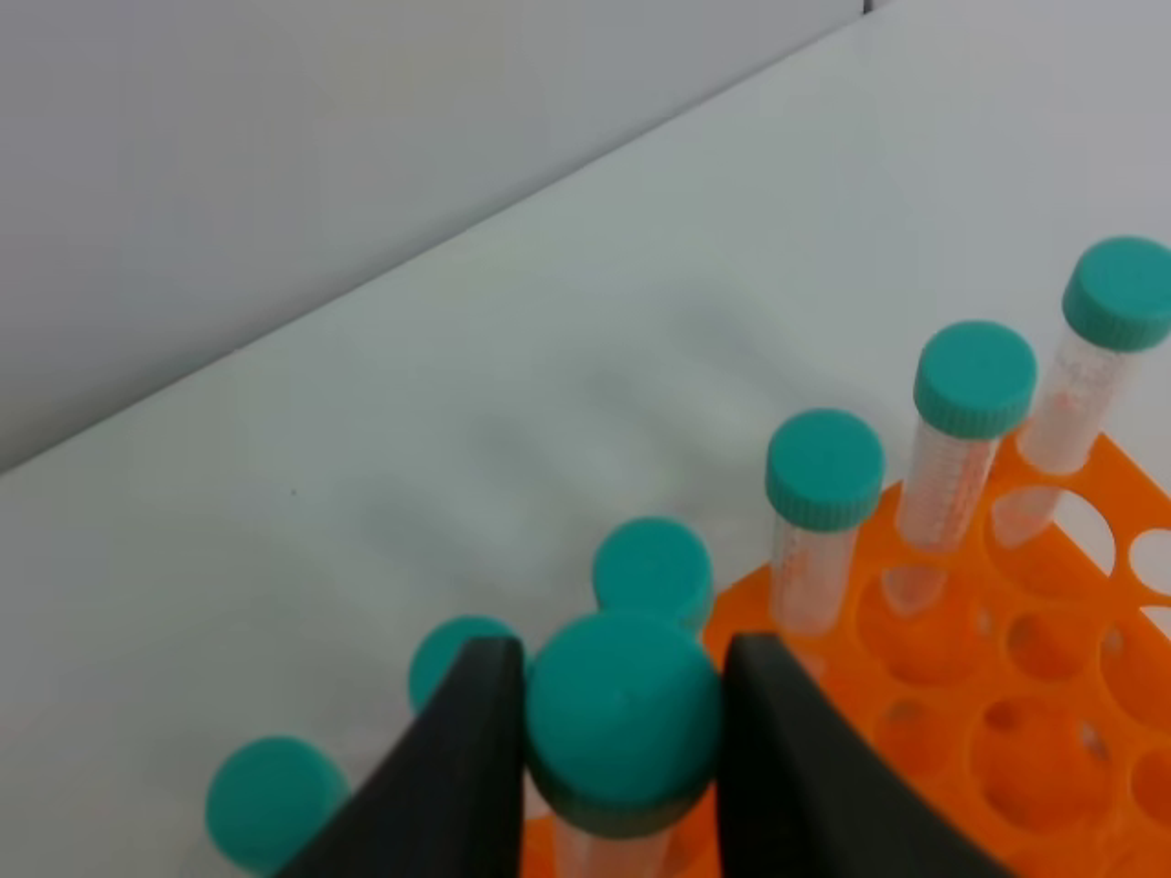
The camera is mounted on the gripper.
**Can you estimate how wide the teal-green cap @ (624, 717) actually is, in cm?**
about 1.9cm

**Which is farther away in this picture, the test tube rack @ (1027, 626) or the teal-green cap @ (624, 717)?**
the test tube rack

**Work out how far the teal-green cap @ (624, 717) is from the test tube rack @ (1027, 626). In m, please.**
about 0.173m

